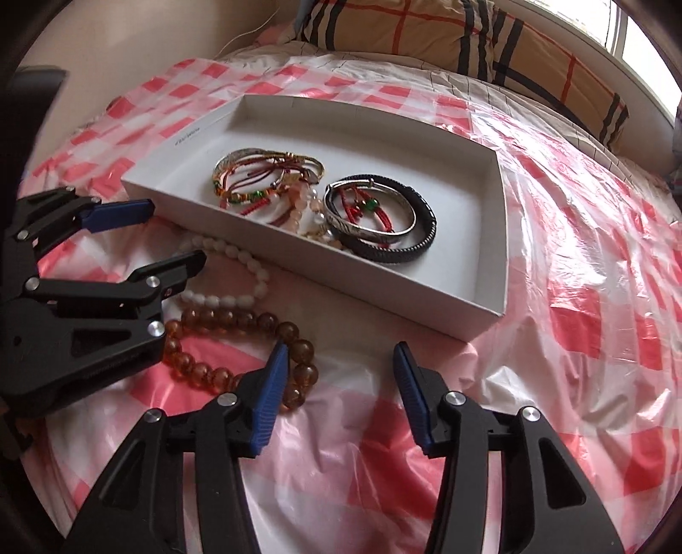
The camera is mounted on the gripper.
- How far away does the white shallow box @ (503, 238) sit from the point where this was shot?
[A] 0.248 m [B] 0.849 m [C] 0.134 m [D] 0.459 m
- [C]
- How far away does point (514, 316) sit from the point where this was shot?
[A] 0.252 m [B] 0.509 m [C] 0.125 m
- [C]
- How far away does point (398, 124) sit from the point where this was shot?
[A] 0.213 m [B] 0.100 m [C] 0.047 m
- [A]
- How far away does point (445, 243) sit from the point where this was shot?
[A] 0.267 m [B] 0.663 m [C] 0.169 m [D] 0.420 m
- [C]
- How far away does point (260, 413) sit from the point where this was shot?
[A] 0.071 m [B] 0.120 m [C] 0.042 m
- [A]
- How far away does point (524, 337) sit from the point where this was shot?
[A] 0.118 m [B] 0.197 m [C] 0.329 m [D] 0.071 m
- [A]
